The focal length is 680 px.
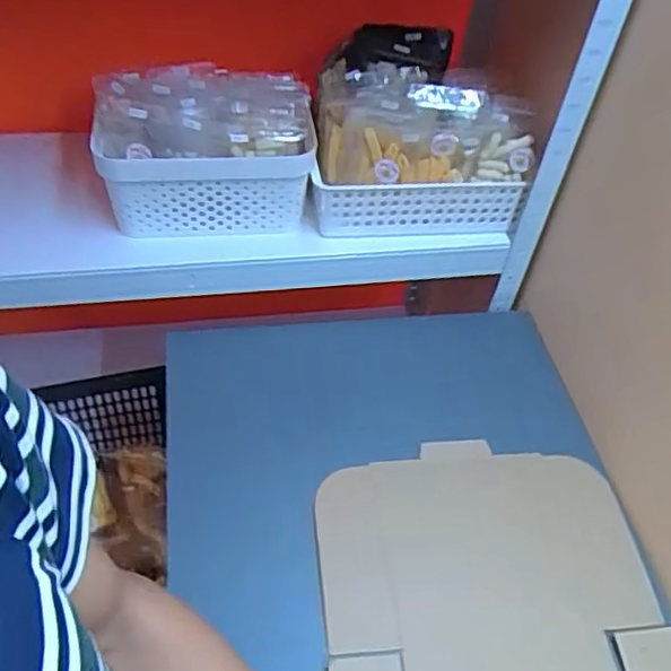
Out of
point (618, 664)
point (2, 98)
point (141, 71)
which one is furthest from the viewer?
point (2, 98)

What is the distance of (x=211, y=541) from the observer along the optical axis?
101.8cm

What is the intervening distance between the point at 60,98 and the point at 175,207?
0.762 ft

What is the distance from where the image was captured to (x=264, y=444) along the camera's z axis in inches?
39.41

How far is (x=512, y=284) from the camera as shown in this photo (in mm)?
955

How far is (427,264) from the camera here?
908mm

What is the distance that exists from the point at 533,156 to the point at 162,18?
1.497 feet

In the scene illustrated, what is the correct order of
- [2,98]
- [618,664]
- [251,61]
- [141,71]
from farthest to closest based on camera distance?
[251,61], [2,98], [141,71], [618,664]

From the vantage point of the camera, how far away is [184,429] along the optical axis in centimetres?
100.5

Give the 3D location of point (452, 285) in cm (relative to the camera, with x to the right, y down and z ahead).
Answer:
(22.9, -9.8, 132.2)

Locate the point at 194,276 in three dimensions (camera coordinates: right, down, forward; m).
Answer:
(-0.172, -0.073, 0.826)

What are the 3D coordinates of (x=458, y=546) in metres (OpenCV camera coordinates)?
(0.133, 0.228, 0.731)

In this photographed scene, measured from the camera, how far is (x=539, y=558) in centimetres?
71.9

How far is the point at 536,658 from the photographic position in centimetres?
67.8

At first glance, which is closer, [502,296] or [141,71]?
[141,71]

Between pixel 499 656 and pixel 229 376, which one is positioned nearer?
pixel 499 656

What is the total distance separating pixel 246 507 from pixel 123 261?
16.46 inches

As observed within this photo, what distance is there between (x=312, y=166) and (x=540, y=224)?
31.8 centimetres

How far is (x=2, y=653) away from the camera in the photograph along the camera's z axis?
245 mm

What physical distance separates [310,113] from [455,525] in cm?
52.2

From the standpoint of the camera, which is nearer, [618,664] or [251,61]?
[618,664]

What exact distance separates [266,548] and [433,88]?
68.0 cm

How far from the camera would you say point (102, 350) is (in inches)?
43.63
